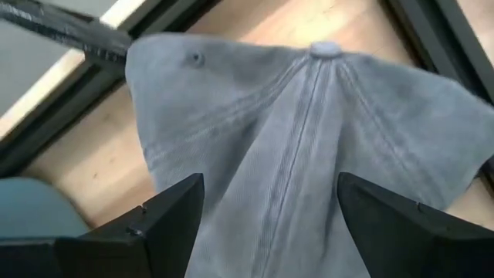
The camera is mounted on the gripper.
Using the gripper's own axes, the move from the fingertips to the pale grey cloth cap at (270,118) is 0 inches to the left, 1 inch up and 1 inch forward.
